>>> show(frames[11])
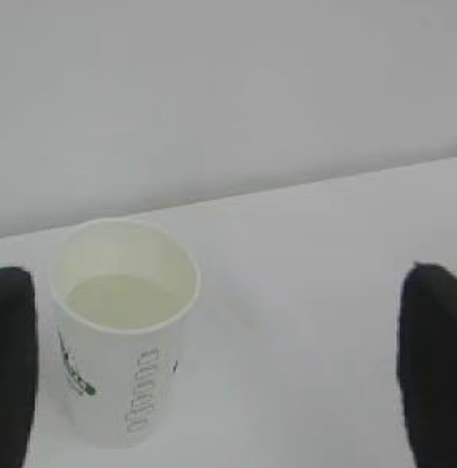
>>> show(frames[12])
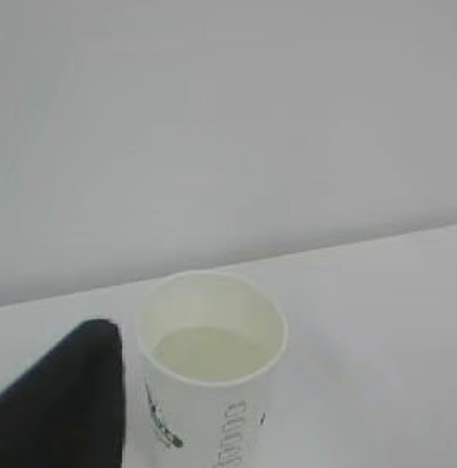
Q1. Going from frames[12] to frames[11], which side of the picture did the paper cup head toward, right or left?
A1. Left.

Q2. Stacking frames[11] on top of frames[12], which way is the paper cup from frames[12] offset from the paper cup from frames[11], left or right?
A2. Right.

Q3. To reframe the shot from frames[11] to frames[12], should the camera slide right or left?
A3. Left.

